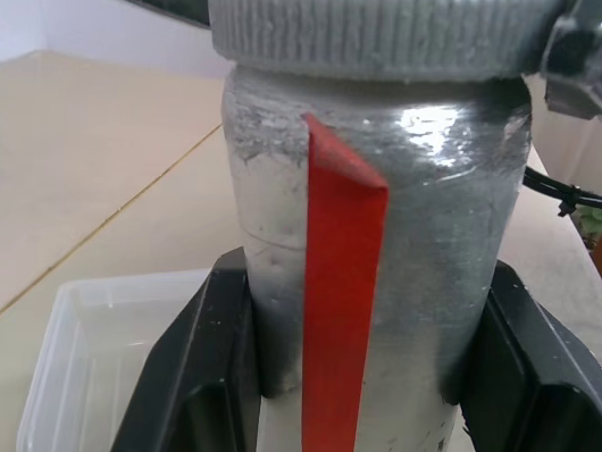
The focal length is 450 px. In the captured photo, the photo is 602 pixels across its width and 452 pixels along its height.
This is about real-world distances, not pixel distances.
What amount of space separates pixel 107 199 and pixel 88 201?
15 millimetres

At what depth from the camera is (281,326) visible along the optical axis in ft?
0.229

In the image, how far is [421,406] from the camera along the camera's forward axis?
74 mm

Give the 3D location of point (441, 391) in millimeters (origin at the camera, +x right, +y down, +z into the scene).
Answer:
(23, 28, 74)

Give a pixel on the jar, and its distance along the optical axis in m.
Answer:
(364,287), 0.060 m

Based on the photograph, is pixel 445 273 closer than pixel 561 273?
Yes

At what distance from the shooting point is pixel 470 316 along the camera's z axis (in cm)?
6.8

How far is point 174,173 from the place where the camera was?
1.459 feet

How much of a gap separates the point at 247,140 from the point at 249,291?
26 millimetres

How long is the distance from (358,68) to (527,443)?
5.7 centimetres

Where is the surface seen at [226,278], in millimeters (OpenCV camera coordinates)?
(-12, 9, 75)

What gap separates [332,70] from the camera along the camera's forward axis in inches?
2.10

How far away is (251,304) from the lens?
74 mm

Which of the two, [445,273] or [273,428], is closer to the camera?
[445,273]

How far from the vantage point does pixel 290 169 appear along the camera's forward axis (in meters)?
0.058

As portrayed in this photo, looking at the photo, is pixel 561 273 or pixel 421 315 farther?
pixel 561 273

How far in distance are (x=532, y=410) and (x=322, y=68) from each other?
0.053 m

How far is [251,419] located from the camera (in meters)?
0.070

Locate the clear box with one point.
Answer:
(115, 356)
